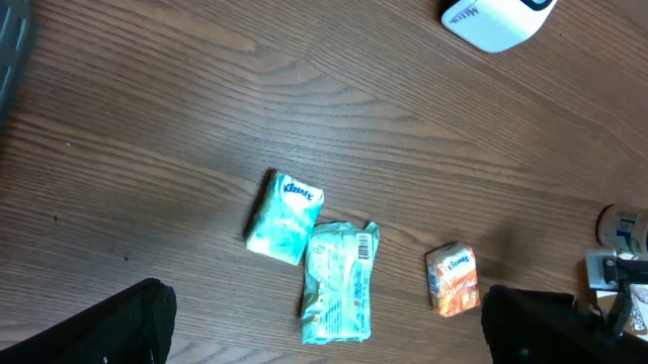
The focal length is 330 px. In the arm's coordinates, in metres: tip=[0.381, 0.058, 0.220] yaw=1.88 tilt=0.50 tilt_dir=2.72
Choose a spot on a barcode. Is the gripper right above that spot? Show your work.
Barcode: at (362, 238)
Going straight down, the gripper lands at: (240, 196)
Error right in the picture ≈ 0.116 m
Error up in the picture ≈ -0.043 m
Picture right, in the arm's axes = (cos(yaw), sin(yaw)) = (cos(1.88), sin(1.88)) = (-0.304, 0.953)
Picture up, in the arm's axes = (-sin(yaw), cos(yaw)) = (-0.953, -0.304)
Move = error right × picture right + error up × picture up = 0.116 × (-0.304, 0.953) + (-0.043) × (-0.953, -0.304) = (0.006, 0.124) m
Goal = tip + move = (0.381, 0.058) + (0.006, 0.124) = (0.387, 0.182) m
Distance to move = √(0.006² + 0.124²) = 0.124 m
Lined up (within 0.02 m)? 0.124 ≥ 0.02, so no
